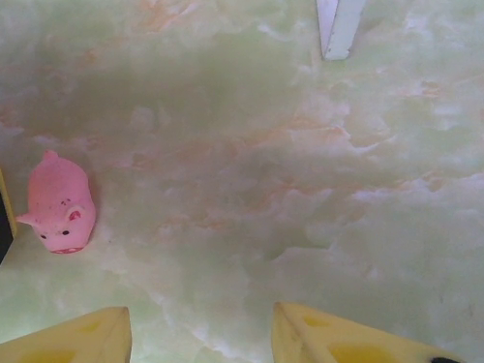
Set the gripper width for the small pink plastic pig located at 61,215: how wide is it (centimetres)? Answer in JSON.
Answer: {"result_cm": 3.3}
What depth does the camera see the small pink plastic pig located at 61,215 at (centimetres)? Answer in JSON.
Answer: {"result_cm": 17.6}
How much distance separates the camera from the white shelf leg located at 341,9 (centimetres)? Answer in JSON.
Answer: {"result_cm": 16.4}
